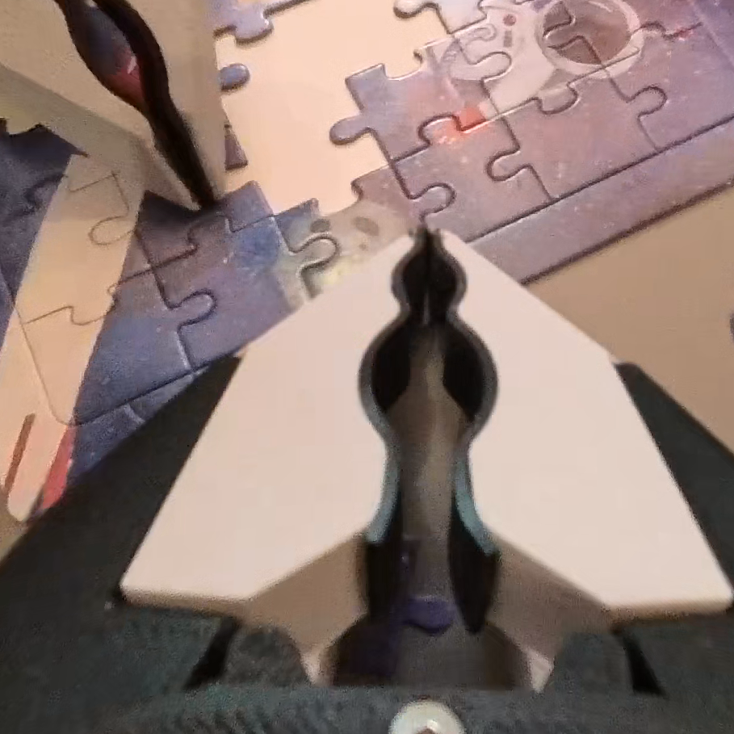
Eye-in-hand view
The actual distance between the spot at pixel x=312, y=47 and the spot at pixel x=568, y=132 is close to 7.1 cm.
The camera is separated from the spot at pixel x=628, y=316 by 14.8 cm.
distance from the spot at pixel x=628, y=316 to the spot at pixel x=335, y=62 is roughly 10.0 cm
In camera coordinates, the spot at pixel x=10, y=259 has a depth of 16.2 cm.
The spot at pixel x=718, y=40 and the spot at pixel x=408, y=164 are 9.1 cm apart.
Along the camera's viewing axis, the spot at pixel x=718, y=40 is 15.6 cm out.
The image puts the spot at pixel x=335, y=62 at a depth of 16.5 cm.
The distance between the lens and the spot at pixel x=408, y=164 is 15.8 cm.
